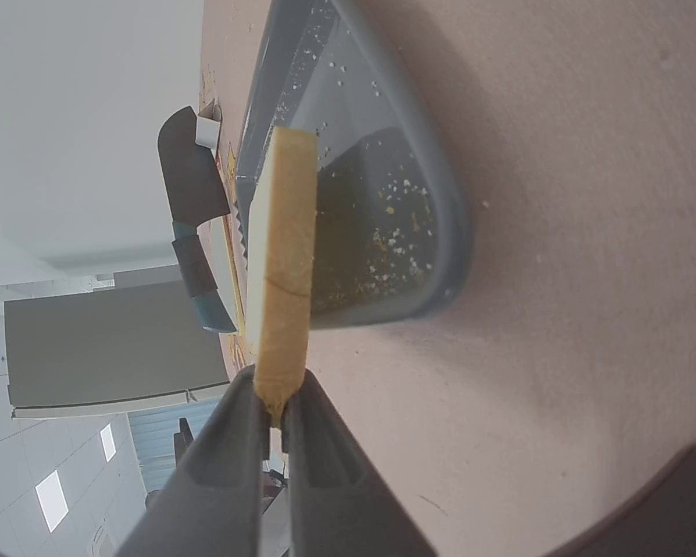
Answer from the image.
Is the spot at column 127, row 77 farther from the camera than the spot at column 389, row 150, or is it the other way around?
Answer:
the spot at column 127, row 77
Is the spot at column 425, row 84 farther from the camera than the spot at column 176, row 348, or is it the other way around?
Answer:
the spot at column 176, row 348
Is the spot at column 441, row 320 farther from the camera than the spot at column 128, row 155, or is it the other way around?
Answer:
the spot at column 128, row 155
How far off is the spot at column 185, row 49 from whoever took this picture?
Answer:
roughly 0.357 m
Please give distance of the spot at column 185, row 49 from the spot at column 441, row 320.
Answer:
roughly 0.555 m
